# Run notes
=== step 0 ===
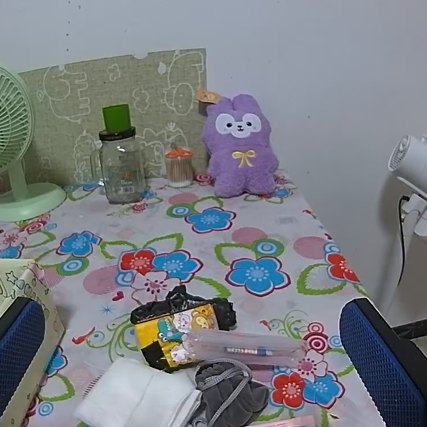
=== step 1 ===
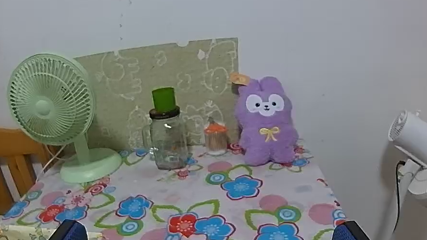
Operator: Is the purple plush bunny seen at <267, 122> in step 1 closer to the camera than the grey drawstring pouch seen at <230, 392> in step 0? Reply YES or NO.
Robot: NO
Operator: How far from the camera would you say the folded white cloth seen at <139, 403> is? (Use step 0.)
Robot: 23.2 cm
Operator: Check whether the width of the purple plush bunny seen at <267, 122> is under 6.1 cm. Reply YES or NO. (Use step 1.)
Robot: NO
